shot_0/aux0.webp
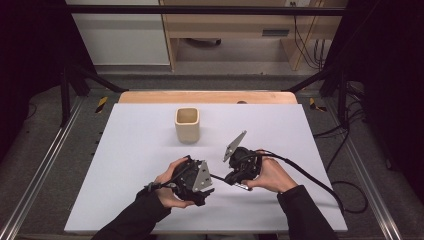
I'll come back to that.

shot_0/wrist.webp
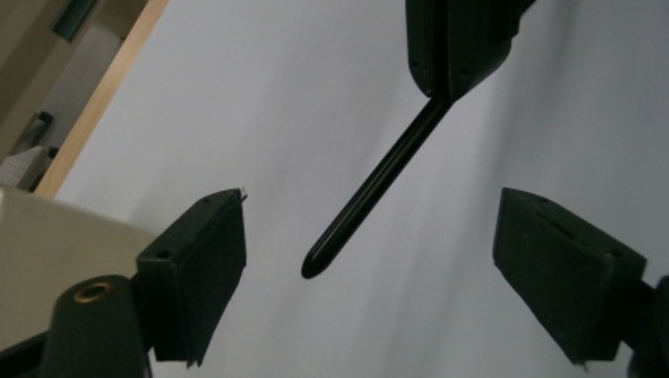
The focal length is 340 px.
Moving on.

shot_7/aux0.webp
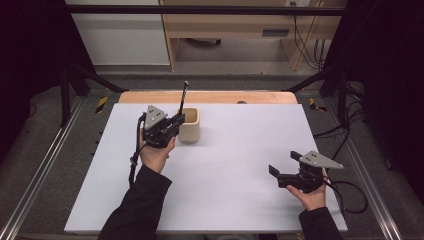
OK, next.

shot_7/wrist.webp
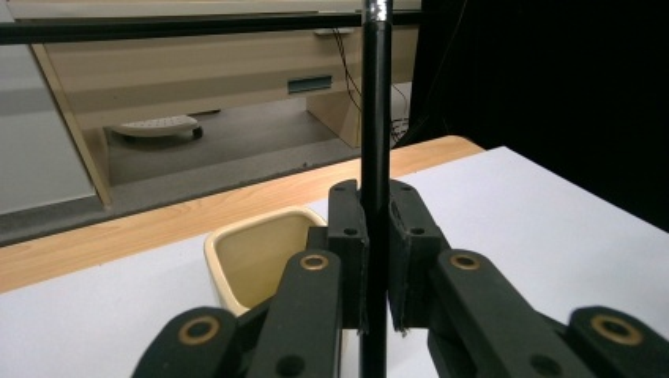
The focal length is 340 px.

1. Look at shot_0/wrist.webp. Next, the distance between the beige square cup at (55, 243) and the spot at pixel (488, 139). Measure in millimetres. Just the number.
248
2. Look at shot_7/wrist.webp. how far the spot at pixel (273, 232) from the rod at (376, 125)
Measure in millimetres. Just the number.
176
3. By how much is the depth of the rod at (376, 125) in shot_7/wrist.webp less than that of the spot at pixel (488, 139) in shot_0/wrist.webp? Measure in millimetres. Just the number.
102
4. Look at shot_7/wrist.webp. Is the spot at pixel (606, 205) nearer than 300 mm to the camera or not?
Nope.
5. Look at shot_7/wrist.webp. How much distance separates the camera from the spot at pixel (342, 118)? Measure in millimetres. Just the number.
1851
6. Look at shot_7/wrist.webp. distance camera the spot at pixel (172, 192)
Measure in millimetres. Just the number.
1443
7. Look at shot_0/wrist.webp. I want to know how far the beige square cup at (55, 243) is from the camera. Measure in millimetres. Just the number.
187
